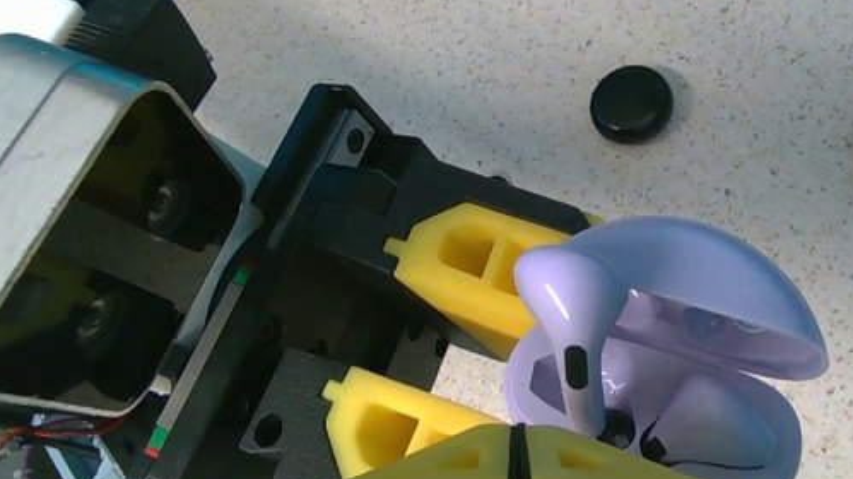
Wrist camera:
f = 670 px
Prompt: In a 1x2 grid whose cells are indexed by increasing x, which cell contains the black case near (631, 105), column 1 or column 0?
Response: Column 1.

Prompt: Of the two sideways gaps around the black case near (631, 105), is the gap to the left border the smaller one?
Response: No.

